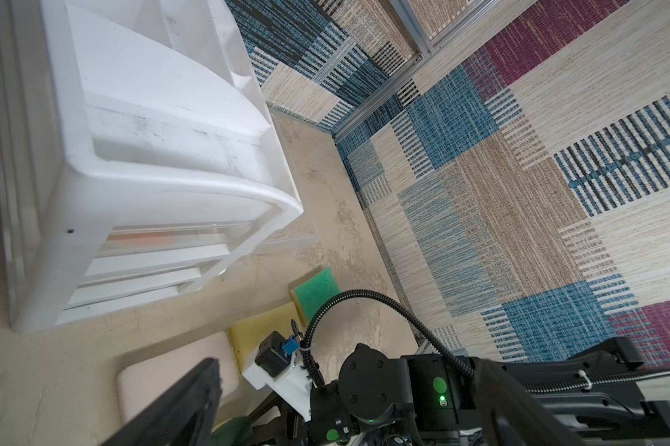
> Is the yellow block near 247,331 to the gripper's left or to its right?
Left
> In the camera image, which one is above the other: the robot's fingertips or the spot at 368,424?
The robot's fingertips
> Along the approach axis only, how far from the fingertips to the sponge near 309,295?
33.0 centimeters
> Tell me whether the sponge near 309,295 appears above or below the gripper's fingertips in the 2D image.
Above
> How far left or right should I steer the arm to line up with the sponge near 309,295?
Left by 7.9 centimeters
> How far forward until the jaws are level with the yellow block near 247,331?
21.4 centimeters
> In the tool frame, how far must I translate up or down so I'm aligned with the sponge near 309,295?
Down by 25.4 centimeters
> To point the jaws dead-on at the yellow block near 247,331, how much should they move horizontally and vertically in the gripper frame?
Left by 15.2 centimeters, down by 21.6 centimeters
